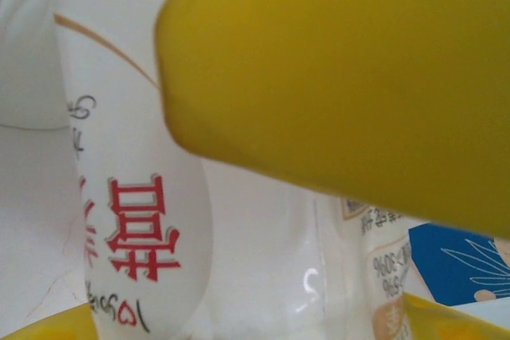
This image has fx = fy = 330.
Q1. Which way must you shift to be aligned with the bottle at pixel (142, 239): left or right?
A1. left

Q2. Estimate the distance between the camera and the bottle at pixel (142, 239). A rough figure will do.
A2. 58mm

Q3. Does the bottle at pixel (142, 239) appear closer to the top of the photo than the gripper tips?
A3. yes

